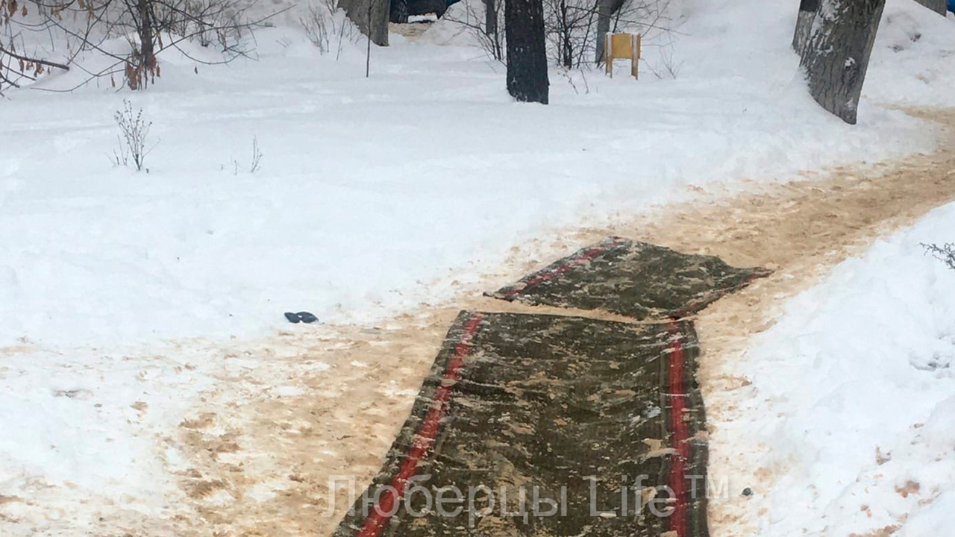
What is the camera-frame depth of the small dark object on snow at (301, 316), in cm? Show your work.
Edges: (285, 317), (317, 317)
Physical size across the view ≈ 19.0 cm
Size in the image = 317 - 285 = 32 px
Focal length ≈ 1060 px
Depth = focal length × physical size / size in the image = 1060 × 19.0 / 32 = 629.4 cm
